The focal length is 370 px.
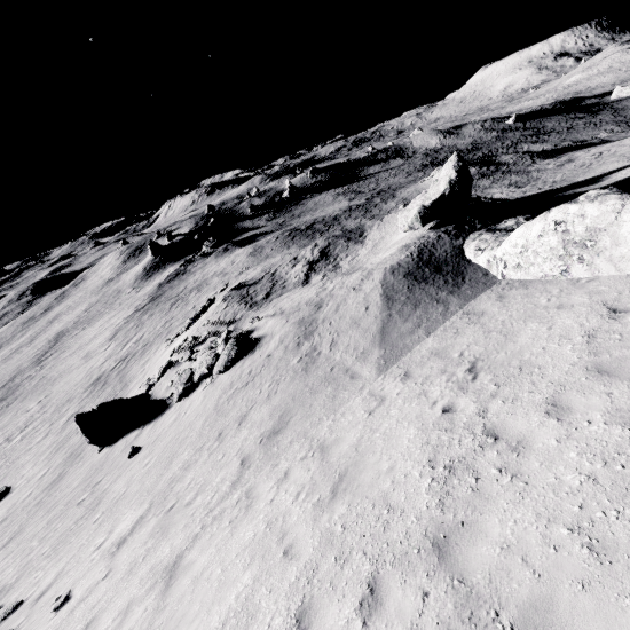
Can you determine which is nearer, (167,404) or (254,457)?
(254,457)

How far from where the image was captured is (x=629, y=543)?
400 centimetres

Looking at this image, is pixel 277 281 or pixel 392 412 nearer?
pixel 392 412

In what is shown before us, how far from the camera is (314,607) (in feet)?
17.7

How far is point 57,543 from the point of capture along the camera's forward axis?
1321 centimetres

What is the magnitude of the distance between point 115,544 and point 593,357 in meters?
12.8

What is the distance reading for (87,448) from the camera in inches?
860

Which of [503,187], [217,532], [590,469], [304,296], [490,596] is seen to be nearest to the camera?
[490,596]

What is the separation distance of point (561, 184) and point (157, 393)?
98.4 feet

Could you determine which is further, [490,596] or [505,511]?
[505,511]

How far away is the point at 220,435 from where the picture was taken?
12.8 m

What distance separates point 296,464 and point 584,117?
334 ft

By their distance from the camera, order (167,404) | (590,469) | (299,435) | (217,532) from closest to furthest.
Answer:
(590,469) < (217,532) < (299,435) < (167,404)

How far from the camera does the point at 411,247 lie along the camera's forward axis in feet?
56.7

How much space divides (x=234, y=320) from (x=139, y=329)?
2465 cm

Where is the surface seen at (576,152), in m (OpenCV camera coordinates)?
(27.97, -17.42, 39.07)

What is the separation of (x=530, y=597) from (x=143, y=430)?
18014 mm

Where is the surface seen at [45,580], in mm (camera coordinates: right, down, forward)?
(-8251, 8070, 11401)

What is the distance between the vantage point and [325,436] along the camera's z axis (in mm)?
9731

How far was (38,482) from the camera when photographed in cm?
2175

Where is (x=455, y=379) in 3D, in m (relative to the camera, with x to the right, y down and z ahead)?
(3.29, 1.51, 8.77)

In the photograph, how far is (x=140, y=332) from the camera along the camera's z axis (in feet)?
134

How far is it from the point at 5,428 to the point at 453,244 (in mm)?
44387
